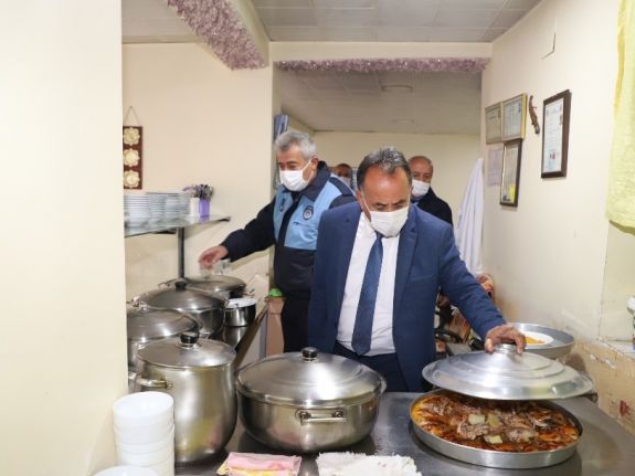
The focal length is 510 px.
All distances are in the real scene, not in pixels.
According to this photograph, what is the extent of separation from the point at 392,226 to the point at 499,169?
1896 millimetres

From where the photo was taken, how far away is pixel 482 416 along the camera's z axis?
4.38 ft

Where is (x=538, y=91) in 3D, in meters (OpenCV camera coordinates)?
(1.19, -0.79, 2.73)

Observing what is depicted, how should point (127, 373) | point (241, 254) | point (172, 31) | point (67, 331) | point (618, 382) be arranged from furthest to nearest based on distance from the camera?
point (172, 31)
point (241, 254)
point (618, 382)
point (127, 373)
point (67, 331)

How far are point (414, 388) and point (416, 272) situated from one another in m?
0.41

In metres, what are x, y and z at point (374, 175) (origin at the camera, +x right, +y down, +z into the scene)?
(0.19, -0.21, 1.72)

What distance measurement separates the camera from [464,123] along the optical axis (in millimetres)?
7235

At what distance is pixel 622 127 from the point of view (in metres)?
1.74

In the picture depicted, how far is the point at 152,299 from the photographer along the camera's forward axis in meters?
2.00

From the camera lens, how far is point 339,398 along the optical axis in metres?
1.12

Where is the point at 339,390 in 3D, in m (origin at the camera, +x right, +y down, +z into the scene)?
(0.05, 0.34, 1.15)

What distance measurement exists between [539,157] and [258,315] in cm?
178

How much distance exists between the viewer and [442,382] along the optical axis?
4.04ft

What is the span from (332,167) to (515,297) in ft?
18.4

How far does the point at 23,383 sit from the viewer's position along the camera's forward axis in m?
0.83

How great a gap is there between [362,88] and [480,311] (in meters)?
3.80

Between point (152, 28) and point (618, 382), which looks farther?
point (152, 28)

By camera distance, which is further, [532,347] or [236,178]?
[236,178]

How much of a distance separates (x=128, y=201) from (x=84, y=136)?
34.6 inches

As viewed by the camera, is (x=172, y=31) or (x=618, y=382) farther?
(x=172, y=31)

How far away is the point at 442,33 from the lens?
339 cm

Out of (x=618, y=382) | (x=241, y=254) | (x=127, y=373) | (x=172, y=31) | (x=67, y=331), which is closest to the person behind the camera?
(x=67, y=331)

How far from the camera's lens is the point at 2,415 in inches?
31.1
